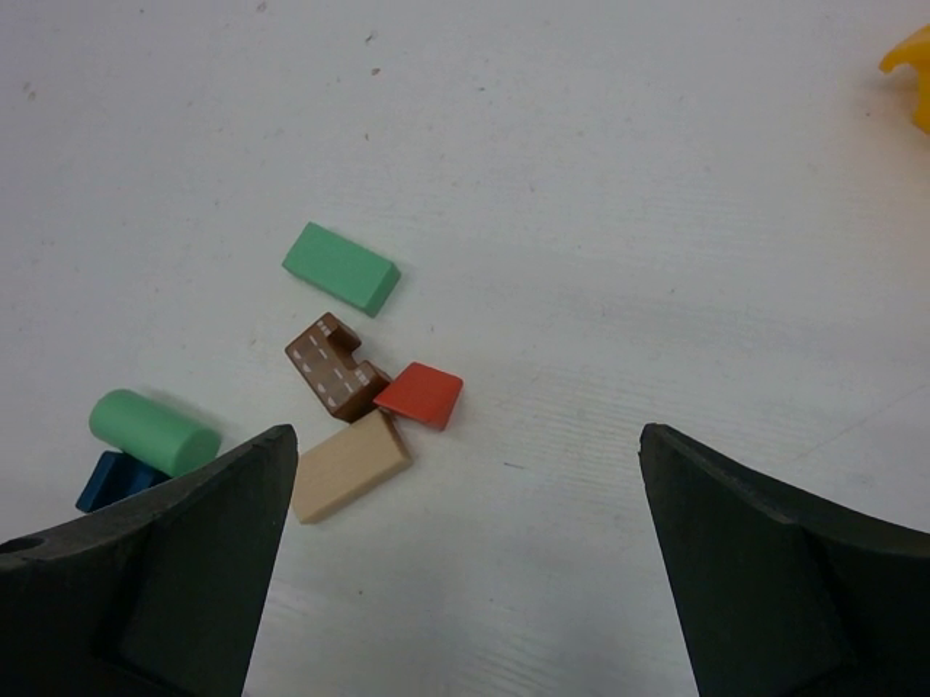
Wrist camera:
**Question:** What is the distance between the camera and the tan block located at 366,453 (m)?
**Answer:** 0.267m

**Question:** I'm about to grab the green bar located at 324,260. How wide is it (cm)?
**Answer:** 2.9cm

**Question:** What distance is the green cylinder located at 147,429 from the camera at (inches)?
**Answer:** 10.7in

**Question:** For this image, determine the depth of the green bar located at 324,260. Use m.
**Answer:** 0.294m

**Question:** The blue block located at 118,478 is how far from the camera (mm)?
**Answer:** 273mm

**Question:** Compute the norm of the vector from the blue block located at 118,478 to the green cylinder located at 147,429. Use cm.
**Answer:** 2.9cm

